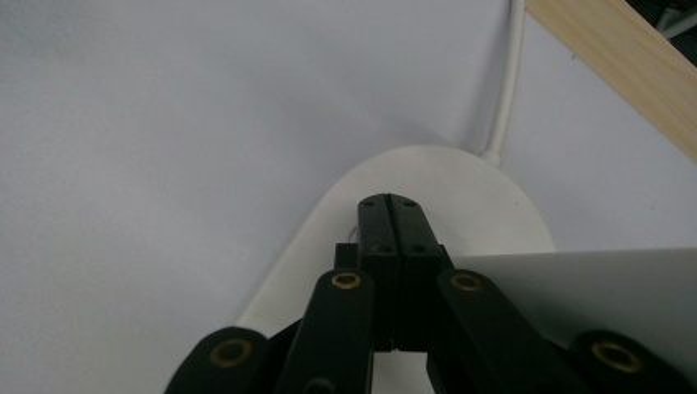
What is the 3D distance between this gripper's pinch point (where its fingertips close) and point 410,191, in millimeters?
20

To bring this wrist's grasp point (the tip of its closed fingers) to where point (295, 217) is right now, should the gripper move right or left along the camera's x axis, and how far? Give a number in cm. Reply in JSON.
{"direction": "left", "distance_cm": 2.9}

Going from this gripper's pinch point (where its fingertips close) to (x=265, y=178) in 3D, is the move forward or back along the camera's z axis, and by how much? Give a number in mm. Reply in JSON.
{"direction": "forward", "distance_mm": 26}

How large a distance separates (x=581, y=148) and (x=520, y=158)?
0.039m

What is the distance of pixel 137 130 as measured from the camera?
0.427 feet

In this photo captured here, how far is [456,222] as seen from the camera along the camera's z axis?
12.9 centimetres

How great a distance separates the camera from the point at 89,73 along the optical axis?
0.129 metres

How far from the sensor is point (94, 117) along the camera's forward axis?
0.418ft

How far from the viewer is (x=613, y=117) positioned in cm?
19.3

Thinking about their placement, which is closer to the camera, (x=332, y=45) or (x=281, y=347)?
(x=281, y=347)

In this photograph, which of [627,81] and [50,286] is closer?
[50,286]

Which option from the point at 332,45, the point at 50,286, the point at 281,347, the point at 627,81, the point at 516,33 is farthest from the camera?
the point at 627,81

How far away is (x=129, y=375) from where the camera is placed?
116mm

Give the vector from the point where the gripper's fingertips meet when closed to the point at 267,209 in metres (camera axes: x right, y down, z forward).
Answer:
(-0.040, -0.002, 0.024)

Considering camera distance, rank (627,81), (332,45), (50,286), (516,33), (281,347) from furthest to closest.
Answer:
(627,81), (516,33), (332,45), (50,286), (281,347)

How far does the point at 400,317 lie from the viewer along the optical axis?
0.077 metres

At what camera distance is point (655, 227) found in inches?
7.35

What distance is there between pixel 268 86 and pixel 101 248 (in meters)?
0.085

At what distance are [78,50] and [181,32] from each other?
3.7 cm

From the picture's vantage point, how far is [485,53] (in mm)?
178

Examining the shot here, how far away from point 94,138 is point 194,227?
47 mm

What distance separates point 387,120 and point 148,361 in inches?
5.01

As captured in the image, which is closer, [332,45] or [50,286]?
[50,286]

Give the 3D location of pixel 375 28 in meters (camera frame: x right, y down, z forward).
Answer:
(0.013, -0.077, 0.164)

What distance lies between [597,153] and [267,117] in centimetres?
16.9

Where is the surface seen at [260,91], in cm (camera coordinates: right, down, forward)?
(-3.5, -4.3, 14.4)

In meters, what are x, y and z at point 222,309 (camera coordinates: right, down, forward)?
(-0.044, 0.040, 0.126)
